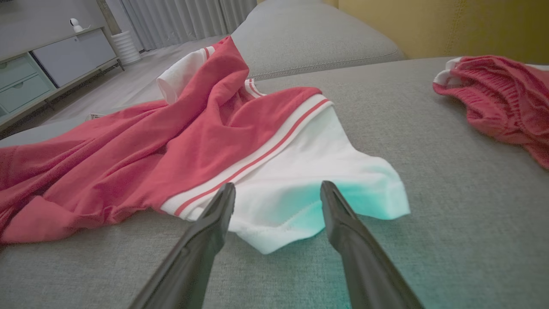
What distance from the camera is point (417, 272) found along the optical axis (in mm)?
106

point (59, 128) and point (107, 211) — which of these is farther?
point (59, 128)

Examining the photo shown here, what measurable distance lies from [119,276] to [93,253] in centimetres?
3.4

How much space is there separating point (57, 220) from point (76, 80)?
104.37 inches

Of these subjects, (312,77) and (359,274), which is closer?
(359,274)

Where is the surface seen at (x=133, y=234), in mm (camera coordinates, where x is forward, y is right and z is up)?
(149, -101, -45)

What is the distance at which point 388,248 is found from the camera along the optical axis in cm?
11.6

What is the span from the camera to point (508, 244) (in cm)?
10.7

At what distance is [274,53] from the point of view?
0.537m

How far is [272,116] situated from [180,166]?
0.287 feet

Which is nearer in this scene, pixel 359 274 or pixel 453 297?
pixel 359 274

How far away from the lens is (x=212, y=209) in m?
0.089

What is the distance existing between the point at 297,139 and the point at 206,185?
0.269 ft

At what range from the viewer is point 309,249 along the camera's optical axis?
12.3 cm

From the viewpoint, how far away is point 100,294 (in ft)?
0.409

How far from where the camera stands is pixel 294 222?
128 millimetres

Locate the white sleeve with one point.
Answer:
[309,171]

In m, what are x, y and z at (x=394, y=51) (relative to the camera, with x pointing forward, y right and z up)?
(0.494, 0.285, 0.286)
